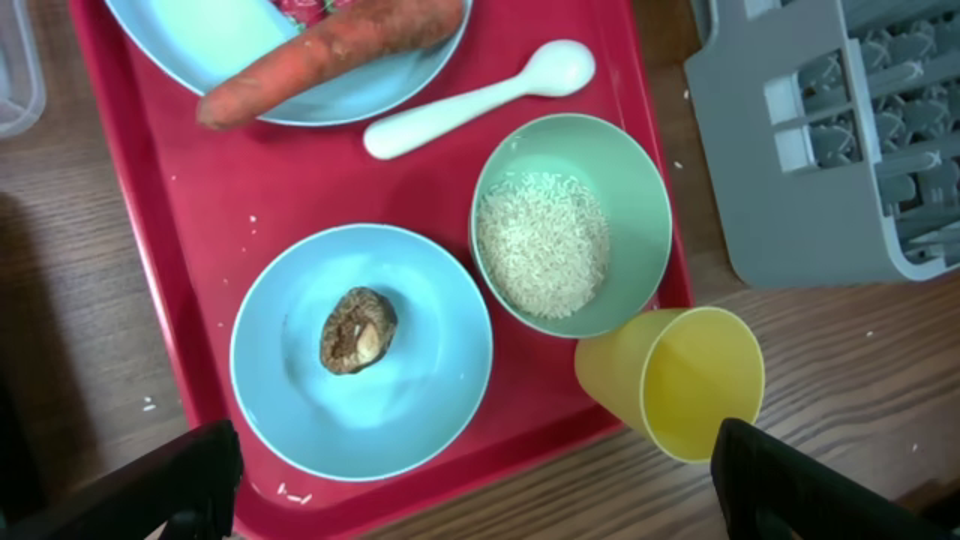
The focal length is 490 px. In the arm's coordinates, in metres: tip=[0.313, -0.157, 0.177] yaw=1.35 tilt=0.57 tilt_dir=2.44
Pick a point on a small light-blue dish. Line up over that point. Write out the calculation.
Small light-blue dish: at (428, 368)
Going straight down, the gripper lands at: (391, 349)
Gap right in the picture ~ 0.022 m
Gap up in the picture ~ -0.013 m
Picture right, in the arm's axes = (cos(yaw), sin(yaw)) = (cos(1.35), sin(1.35)) = (0.219, 0.976)
Picture up, in the arm's axes = (-sin(yaw), cos(yaw)) = (-0.976, 0.219)
Move = gap right * picture right + gap up * picture up = 0.022 * (0.219, 0.976) + (-0.013) * (-0.976, 0.219) = (0.018, 0.019) m
Goal = tip + move = (0.313, -0.157) + (0.018, 0.019) = (0.331, -0.138) m
Length of the move = sqrt(0.018**2 + 0.019**2) = 0.026 m
Lined up before the move (within 0.02 m)? 0.026 >= 0.02, so no
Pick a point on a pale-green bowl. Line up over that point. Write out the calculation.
Pale-green bowl: at (570, 225)
Going straight down, the gripper lands at: (391, 349)
Gap right in the picture ~ 0.108 m
Gap up in the picture ~ 0.070 m
Picture right, in the arm's axes = (cos(yaw), sin(yaw)) = (cos(1.35), sin(1.35)) = (0.219, 0.976)
Picture up, in the arm's axes = (-sin(yaw), cos(yaw)) = (-0.976, 0.219)
Move = gap right * picture right + gap up * picture up = 0.108 * (0.219, 0.976) + 0.070 * (-0.976, 0.219) = (-0.045, 0.121) m
Goal = tip + move = (0.313, -0.157) + (-0.045, 0.121) = (0.268, -0.036) m
Length of the move = sqrt((-0.045)**2 + 0.121**2) = 0.129 m
Lined up before the move (within 0.02 m)? 0.129 >= 0.02, so no
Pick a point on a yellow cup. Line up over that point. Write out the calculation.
Yellow cup: at (671, 381)
Going straight down, the gripper lands at: (391, 349)
Gap right in the picture ~ 0.165 m
Gap up in the picture ~ -0.023 m
Picture right, in the arm's axes = (cos(yaw), sin(yaw)) = (cos(1.35), sin(1.35)) = (0.219, 0.976)
Picture up, in the arm's axes = (-sin(yaw), cos(yaw)) = (-0.976, 0.219)
Move = gap right * picture right + gap up * picture up = 0.165 * (0.219, 0.976) + (-0.023) * (-0.976, 0.219) = (0.059, 0.156) m
Goal = tip + move = (0.313, -0.157) + (0.059, 0.156) = (0.372, -0.001) m
Length of the move = sqrt(0.059**2 + 0.156**2) = 0.167 m
Lined up before the move (within 0.02 m)? 0.167 >= 0.02, so no
